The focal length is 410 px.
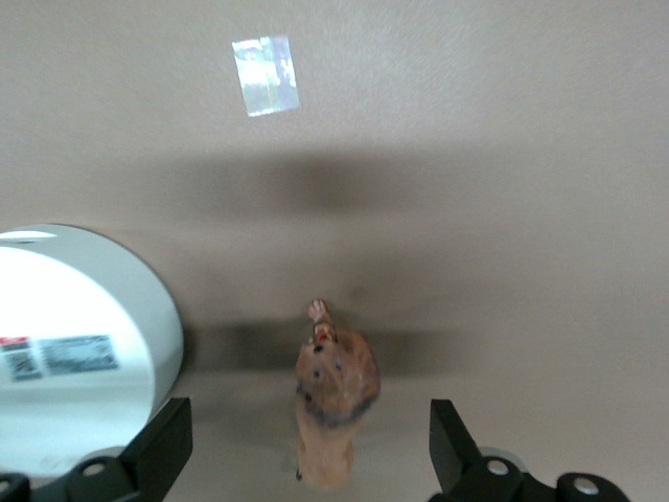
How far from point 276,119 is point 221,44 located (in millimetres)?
37

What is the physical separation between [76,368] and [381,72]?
19.2cm

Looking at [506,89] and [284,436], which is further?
[284,436]

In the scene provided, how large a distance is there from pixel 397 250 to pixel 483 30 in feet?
0.333

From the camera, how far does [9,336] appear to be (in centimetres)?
17.9

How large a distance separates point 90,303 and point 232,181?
0.263 ft

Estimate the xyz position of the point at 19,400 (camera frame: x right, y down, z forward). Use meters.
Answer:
(-0.150, 0.068, 0.190)

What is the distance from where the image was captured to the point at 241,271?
201 millimetres

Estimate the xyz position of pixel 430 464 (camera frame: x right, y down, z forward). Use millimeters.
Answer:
(55, 124, 239)

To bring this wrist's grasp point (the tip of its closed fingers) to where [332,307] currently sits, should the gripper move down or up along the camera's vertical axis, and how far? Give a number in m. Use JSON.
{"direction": "up", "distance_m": 0.036}

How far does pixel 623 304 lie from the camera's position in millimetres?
208

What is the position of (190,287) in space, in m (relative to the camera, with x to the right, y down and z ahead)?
(-0.074, 0.016, 0.203)

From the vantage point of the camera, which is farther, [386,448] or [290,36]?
[386,448]

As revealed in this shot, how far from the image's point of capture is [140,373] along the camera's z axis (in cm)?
18.7

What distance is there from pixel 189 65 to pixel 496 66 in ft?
0.430

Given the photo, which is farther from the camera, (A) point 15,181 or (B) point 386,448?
(B) point 386,448

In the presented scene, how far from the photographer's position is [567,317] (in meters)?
0.210

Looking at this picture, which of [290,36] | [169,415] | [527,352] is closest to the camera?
[169,415]

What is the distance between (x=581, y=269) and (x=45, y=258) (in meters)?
0.244

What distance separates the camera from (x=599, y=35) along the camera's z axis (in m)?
0.169

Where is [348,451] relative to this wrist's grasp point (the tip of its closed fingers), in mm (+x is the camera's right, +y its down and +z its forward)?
(15, 23, 12)

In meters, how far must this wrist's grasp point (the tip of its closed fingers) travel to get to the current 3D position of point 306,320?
0.054

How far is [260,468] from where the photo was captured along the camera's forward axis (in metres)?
0.239

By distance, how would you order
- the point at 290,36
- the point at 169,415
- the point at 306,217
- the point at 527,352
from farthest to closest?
the point at 527,352 > the point at 306,217 > the point at 290,36 > the point at 169,415

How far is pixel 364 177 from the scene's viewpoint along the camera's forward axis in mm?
187

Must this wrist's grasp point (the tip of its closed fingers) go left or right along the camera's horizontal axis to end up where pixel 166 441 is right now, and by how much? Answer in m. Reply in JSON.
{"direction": "left", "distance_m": 0.044}

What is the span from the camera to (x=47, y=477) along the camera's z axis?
0.640 feet
